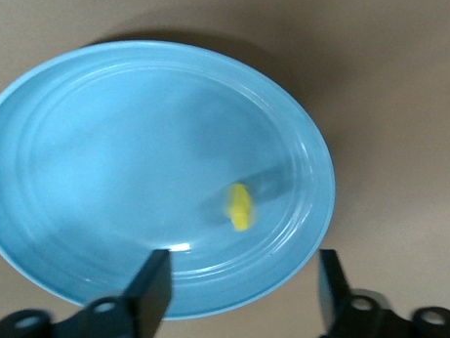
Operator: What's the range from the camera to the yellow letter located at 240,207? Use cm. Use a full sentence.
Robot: The camera sees the yellow letter located at 240,207 at a depth of 23.6cm.
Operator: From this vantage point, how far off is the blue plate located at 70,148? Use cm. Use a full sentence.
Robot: The depth of the blue plate located at 70,148 is 21.3cm.
